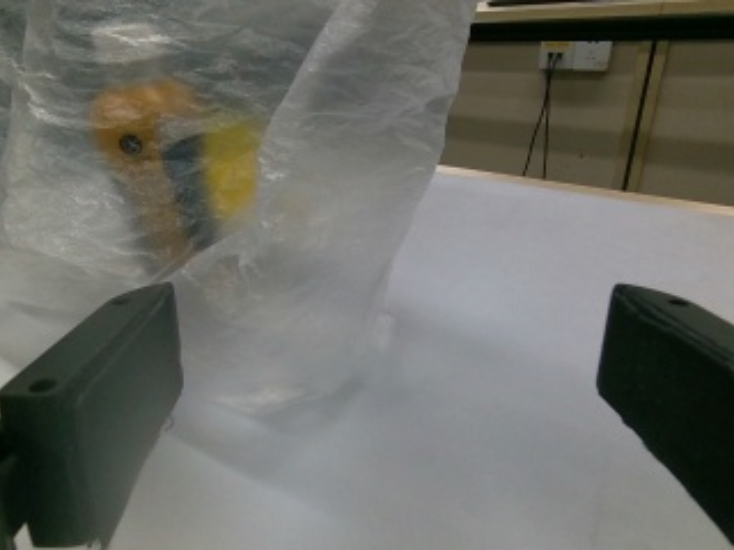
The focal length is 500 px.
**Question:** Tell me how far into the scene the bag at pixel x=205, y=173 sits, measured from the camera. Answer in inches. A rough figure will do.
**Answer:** 10 inches.

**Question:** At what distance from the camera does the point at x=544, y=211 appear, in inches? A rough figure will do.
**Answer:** 16 inches.

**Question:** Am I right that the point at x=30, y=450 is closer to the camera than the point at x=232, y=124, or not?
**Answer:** Yes.

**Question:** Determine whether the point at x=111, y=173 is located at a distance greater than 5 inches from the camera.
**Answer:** Yes.

